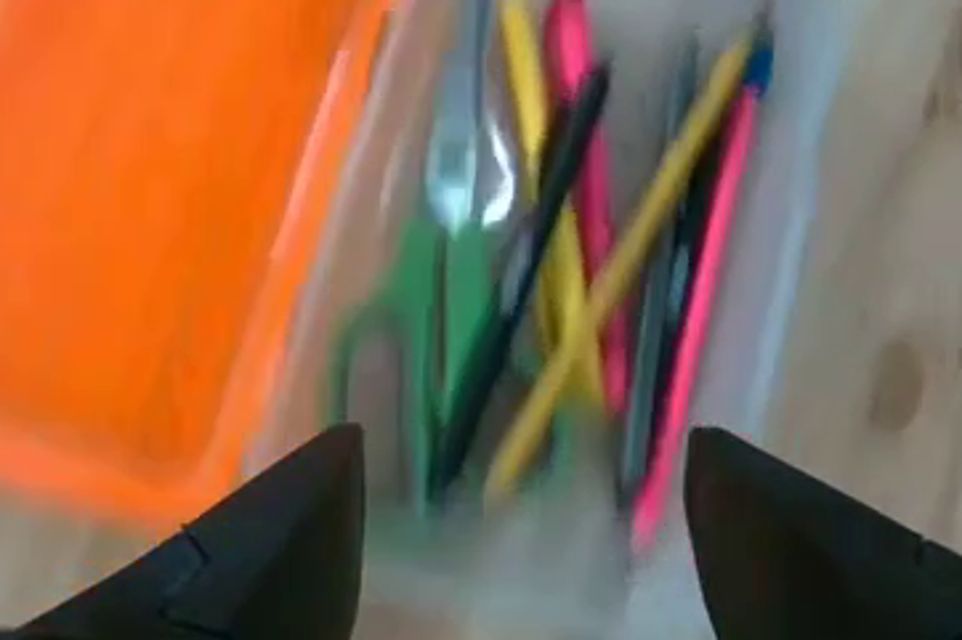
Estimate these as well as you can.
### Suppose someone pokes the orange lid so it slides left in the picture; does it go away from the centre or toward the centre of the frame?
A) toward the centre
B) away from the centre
B) away from the centre

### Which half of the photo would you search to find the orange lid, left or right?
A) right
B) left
B) left

